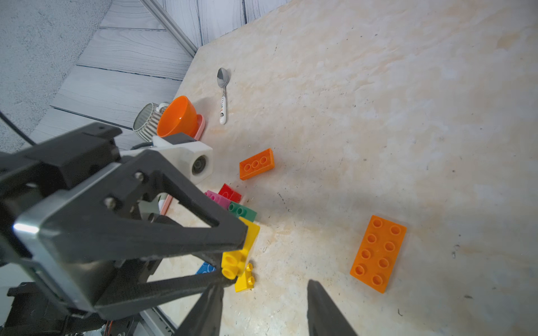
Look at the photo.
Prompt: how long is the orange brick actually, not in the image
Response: 6.2 cm.

